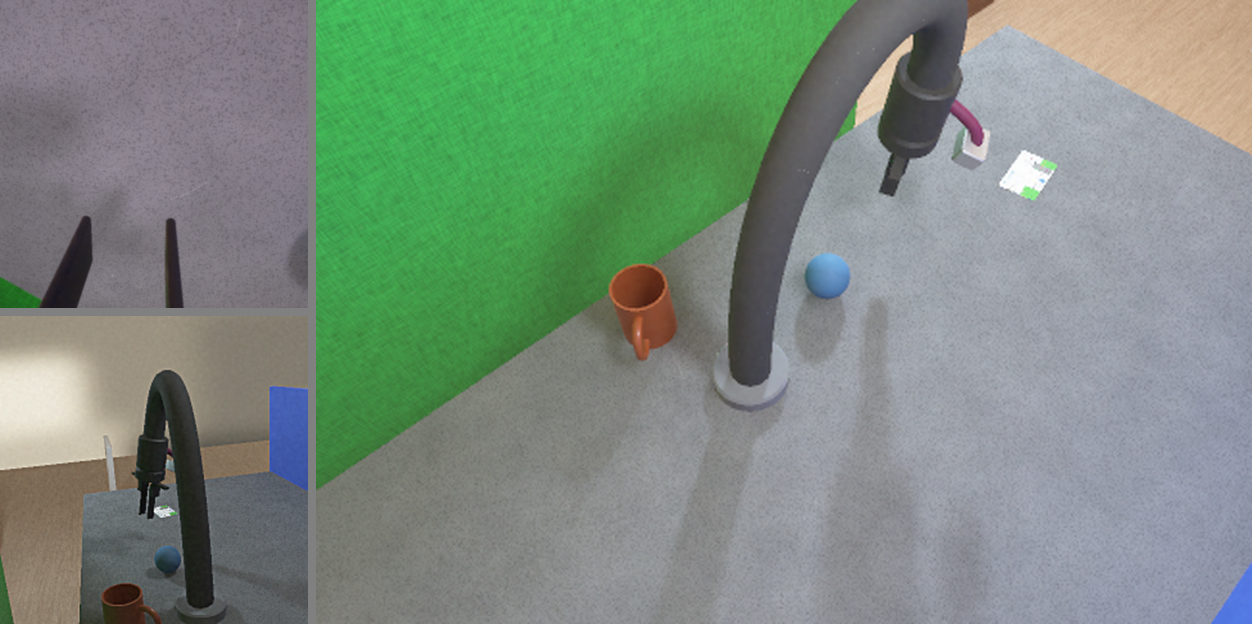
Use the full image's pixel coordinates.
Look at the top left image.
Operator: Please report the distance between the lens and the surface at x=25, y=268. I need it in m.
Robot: 0.246 metres
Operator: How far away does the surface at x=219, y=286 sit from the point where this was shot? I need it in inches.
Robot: 8.8 inches
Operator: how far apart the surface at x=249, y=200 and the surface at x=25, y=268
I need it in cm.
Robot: 17.5 centimetres
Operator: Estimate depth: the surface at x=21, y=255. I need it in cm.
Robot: 24.1 centimetres
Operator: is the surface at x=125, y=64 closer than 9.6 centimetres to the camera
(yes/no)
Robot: No
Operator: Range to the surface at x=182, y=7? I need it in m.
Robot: 0.158 metres
